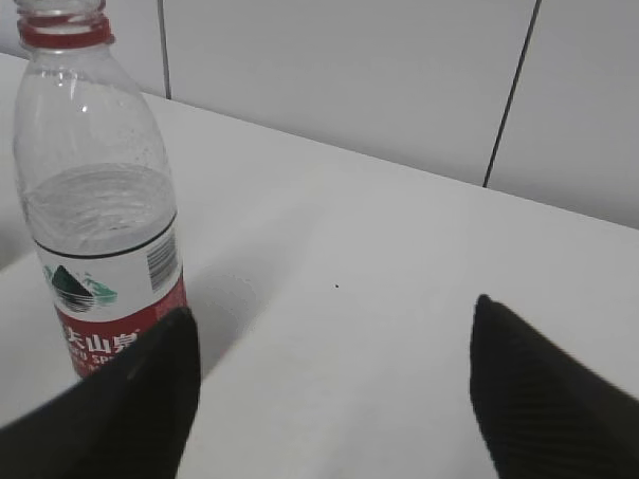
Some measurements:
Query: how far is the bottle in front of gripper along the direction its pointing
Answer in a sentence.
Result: The forward distance from the fingertips along the gripper's pointing direction to the bottle is 4.2 in.
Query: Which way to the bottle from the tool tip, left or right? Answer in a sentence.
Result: From the hand's current position, the bottle is to the left.
